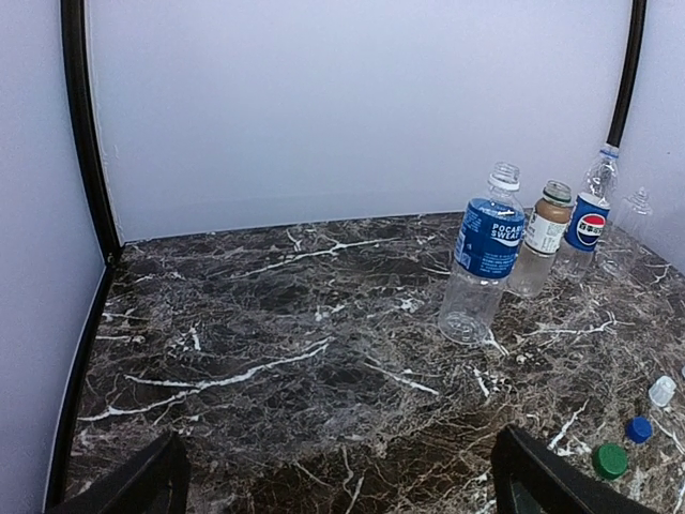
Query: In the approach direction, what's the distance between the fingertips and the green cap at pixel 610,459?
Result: About 8.7 centimeters.
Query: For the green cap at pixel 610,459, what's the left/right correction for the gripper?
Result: Right 26.9 centimeters.
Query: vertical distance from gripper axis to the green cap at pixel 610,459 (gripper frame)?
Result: Down 19.5 centimeters.
